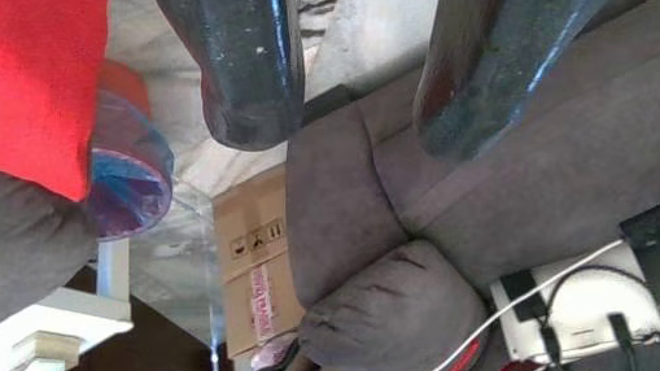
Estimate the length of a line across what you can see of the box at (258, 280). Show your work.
Actual span ≈ 39.8 cm
Edge pixels: (245, 181), (267, 340)
Span in pixels = √((267 − 245)² + (340 − 181)²) = 161 px
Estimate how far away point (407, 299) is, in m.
0.810
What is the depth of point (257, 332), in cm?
112.3
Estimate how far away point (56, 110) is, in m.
0.414
